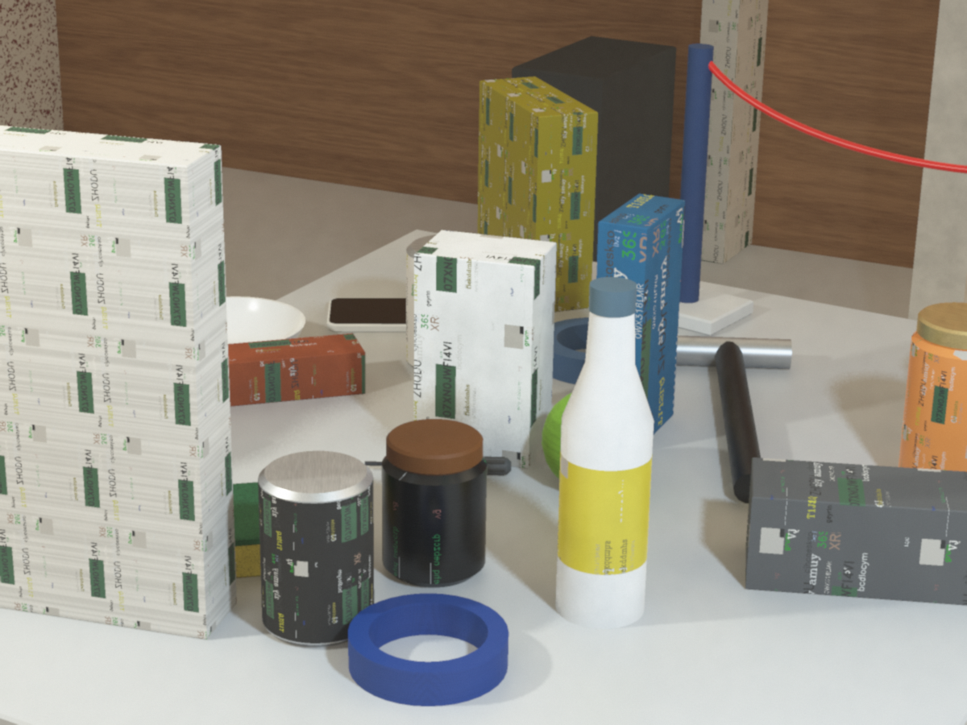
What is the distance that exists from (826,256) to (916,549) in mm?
3217

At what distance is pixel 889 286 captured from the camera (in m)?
4.28

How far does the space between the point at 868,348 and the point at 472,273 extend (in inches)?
18.78

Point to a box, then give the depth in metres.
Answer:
(540, 176), 1.803 metres

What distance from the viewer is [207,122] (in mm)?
5073

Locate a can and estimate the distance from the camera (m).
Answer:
(315, 545), 1.225 m

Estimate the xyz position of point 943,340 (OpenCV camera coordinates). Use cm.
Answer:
(33.5, -1.6, 141.4)

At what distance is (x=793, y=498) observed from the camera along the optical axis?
1313mm

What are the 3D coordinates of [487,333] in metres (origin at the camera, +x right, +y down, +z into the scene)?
(0.003, -0.023, 1.490)

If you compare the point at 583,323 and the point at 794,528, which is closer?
the point at 794,528

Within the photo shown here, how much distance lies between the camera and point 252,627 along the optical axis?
1.28m

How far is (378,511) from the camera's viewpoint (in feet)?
4.74

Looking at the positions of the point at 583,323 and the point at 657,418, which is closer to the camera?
the point at 657,418

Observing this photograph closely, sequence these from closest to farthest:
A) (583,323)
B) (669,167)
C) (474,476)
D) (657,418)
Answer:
(474,476)
(657,418)
(583,323)
(669,167)

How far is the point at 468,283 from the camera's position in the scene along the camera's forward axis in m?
1.48

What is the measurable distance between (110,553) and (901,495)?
53.1cm

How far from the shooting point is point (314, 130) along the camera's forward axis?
16.220ft

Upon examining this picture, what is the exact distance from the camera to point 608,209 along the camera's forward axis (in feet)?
13.60

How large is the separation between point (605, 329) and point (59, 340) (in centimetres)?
34.3
